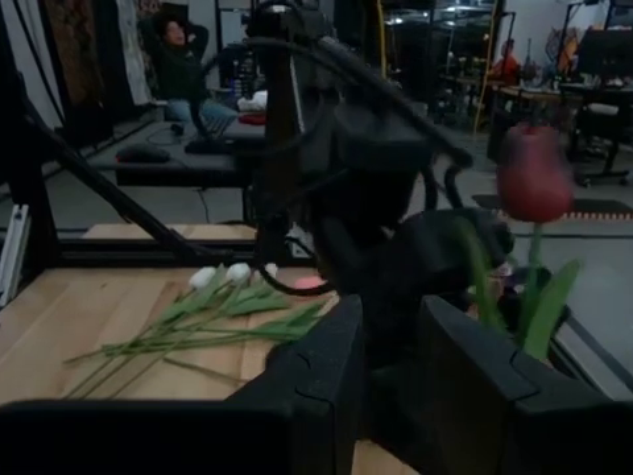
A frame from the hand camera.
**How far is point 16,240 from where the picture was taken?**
65.0 cm

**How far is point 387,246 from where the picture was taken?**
23.4 cm

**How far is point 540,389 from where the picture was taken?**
5.8 cm

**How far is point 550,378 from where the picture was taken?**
6.2 cm

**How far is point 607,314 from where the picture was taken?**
205.2 cm

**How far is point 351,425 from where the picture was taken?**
8.5 cm

